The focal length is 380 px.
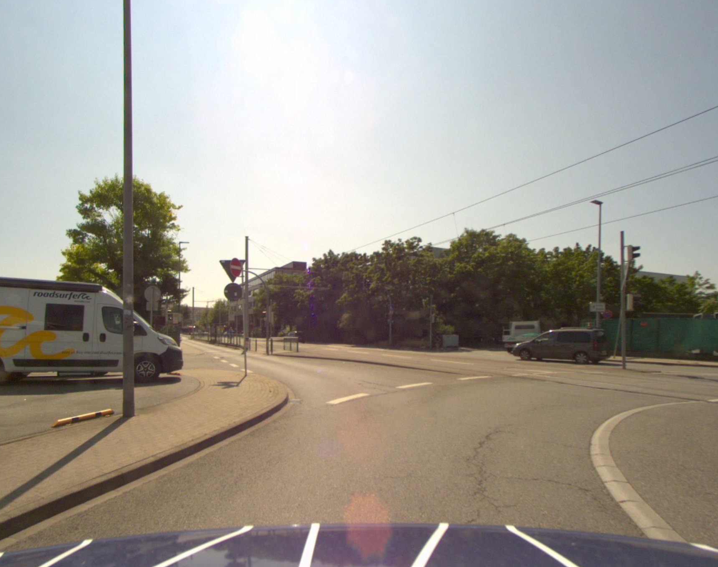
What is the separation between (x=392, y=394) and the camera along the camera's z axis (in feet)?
33.2

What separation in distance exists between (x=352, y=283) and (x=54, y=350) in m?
38.0

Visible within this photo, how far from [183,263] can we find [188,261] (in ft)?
2.07

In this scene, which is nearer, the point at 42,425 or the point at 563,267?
the point at 42,425

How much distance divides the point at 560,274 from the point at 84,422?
41.4 metres

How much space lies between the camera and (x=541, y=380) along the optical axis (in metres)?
13.6

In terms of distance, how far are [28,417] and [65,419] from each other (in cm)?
67

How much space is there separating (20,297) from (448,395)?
10.9 m

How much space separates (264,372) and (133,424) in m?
9.65

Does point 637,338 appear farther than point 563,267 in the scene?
No

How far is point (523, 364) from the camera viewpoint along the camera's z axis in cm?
2061

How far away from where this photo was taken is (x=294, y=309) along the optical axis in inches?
2498

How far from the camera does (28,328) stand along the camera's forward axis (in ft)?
26.8

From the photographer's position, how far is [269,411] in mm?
7032

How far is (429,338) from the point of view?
128 ft

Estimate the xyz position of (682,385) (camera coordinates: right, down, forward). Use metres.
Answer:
(10.04, 3.29, 12.83)

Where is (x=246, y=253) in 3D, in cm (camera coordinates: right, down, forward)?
(-1035, -270, 3425)

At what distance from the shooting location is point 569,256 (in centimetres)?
4106

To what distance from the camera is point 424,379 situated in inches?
537

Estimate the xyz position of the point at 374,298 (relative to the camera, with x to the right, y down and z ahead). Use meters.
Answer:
(1.40, 1.72, 41.20)

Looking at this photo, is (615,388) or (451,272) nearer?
(615,388)

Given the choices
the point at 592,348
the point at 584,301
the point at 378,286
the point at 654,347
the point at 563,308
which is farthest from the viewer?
the point at 563,308

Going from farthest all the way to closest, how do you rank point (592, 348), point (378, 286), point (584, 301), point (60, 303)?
point (584, 301) → point (378, 286) → point (592, 348) → point (60, 303)
